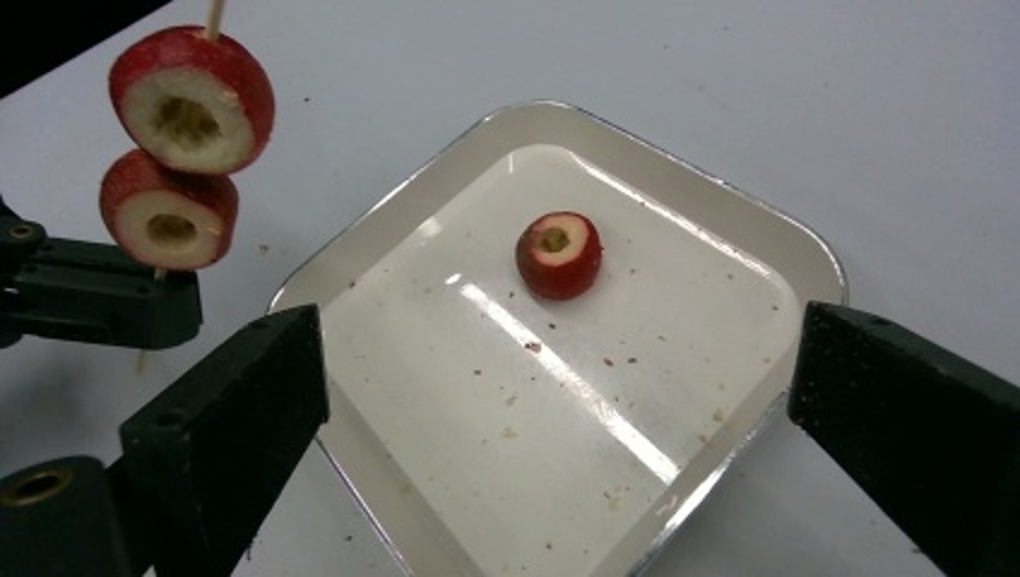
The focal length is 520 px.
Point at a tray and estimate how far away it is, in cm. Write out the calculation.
Location: (542, 421)
Edge pixels: (378, 528), (682, 164)
Size in pixels = sqrt((682 - 378)^2 + (528 - 164)^2) = 474 px
Physical size: about 15.1 cm
Depth = focal length * physical size / size in pixels = 520 * 15.1 / 474 = 16.6 cm
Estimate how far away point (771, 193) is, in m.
0.189
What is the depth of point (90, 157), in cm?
30.5
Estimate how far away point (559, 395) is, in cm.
16.4
